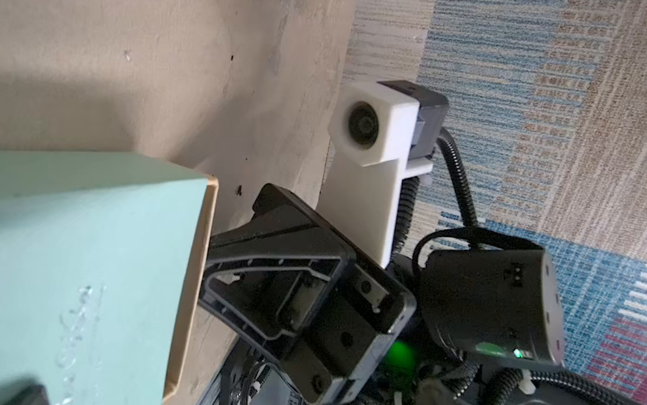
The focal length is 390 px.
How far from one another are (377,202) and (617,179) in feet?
1.667

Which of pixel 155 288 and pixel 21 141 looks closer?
pixel 21 141

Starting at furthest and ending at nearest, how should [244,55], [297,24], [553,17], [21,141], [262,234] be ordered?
[553,17], [297,24], [244,55], [262,234], [21,141]

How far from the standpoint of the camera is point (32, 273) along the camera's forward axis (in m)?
0.069

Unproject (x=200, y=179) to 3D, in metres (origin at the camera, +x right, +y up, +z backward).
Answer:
(-0.043, 0.007, -0.129)

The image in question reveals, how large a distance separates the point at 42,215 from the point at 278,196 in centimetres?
17.0

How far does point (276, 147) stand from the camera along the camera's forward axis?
319 mm

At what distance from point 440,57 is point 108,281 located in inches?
22.49

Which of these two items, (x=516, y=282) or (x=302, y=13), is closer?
(x=516, y=282)

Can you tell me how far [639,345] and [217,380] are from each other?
0.614 meters

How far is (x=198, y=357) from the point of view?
0.273m

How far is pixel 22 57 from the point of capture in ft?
0.275

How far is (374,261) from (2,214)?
0.181 metres

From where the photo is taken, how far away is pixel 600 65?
21.77 inches

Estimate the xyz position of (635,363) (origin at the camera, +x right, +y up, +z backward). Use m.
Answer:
(0.423, -0.209, -0.681)

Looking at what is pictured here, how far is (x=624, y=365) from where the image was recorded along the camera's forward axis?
68.5 centimetres

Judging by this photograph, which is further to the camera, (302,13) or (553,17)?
(553,17)

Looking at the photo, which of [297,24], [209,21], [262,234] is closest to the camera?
[209,21]

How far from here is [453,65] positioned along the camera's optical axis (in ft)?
1.914

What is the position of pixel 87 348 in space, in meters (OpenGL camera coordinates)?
(-0.060, -0.035, -0.091)

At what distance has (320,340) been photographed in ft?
0.699

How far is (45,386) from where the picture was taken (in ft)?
0.263

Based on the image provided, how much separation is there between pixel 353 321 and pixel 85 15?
0.564 feet
